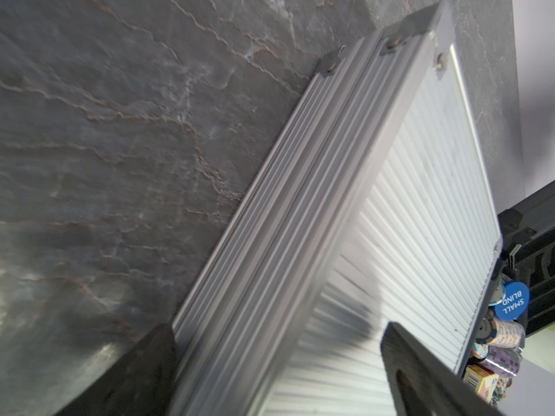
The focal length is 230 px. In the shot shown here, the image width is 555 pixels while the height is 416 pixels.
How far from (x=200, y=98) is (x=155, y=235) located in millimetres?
60

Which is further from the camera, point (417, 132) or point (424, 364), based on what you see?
point (417, 132)

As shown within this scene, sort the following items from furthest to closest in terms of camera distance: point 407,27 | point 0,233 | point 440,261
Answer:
point 440,261
point 407,27
point 0,233

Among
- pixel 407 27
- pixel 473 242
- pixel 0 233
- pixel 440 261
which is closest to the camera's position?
pixel 0 233

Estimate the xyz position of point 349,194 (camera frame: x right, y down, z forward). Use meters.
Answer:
(0.024, -0.004, 0.079)

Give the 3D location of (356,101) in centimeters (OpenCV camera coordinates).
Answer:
(3.2, -4.0, 9.5)

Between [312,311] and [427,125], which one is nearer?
[312,311]

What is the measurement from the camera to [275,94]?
0.12m

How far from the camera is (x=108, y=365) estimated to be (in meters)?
0.10

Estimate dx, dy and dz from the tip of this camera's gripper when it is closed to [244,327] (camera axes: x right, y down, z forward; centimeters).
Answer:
(-0.9, -1.2, -1.8)

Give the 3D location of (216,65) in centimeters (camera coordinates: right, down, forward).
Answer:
(-2.8, -6.0, 10.4)

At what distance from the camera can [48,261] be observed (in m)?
0.08

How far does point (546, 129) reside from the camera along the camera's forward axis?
1.488 ft

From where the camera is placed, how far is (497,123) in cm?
35.0

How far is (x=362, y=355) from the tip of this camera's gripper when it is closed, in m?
0.04

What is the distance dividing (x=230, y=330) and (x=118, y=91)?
0.09 m

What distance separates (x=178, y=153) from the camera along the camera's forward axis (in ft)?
0.33

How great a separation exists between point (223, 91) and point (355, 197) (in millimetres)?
75

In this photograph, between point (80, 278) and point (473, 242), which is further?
point (473, 242)

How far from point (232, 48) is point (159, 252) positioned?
93mm

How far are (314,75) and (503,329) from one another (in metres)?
0.36

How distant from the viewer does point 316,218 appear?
0.266 feet

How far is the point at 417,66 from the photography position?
3.50 inches

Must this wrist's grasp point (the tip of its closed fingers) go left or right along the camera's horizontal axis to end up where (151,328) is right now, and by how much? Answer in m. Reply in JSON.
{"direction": "left", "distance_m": 0.056}

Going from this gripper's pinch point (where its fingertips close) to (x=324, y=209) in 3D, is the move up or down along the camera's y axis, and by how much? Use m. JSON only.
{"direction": "up", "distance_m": 0.049}

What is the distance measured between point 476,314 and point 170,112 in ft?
1.00

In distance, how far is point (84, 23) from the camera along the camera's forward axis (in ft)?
0.25
